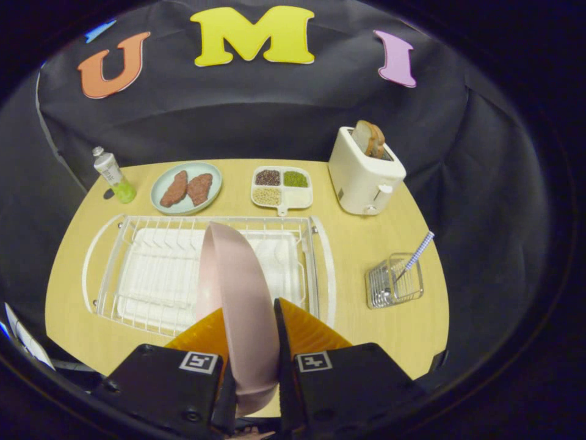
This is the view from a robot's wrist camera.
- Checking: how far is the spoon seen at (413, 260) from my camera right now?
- 30.7 cm.
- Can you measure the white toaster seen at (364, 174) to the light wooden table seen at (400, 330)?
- 41.1 cm.
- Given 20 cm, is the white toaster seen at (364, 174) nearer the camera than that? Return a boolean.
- False
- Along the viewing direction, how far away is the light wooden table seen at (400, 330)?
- 32.2 cm.
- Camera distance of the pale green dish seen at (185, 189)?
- 46.2 cm.
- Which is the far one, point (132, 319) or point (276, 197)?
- Point (276, 197).
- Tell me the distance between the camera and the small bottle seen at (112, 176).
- 33.4 cm.
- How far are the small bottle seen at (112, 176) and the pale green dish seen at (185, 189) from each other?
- 22.2 cm.
